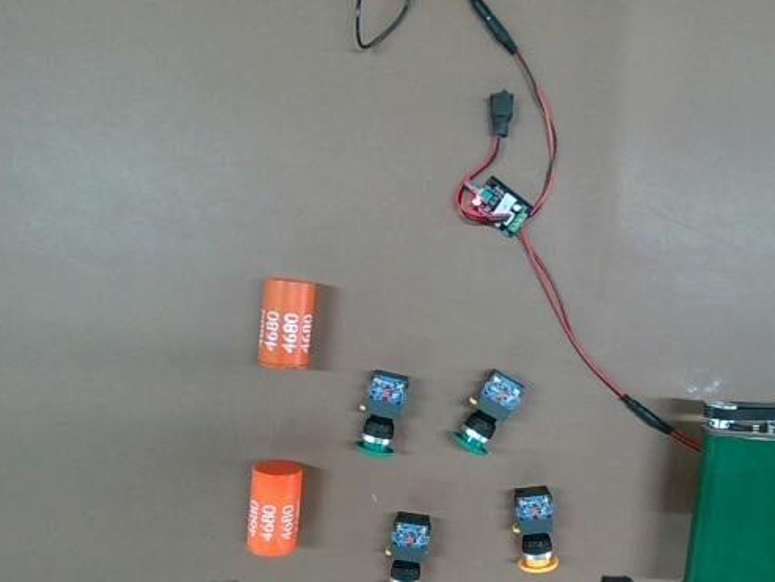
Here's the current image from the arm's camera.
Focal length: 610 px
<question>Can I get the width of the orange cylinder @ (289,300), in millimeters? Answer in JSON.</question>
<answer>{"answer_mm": 45}</answer>
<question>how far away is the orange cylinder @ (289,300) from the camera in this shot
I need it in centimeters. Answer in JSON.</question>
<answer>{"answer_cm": 54.0}</answer>
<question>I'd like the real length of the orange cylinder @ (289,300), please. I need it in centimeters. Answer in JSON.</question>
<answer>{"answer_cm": 8.0}</answer>
